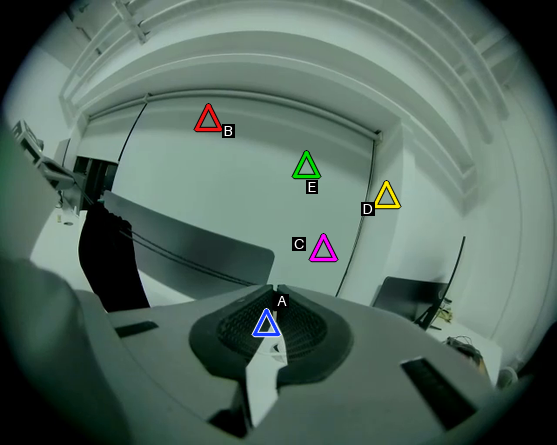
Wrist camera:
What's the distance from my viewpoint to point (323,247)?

The depth is 24.9 inches.

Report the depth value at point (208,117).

About 23.5 inches.

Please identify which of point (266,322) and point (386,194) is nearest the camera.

That's point (266,322).

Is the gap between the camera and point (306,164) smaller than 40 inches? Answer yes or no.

yes

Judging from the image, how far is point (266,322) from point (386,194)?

About 27.9 inches, straight-line.

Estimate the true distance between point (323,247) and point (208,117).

I'd say 38.5 inches.

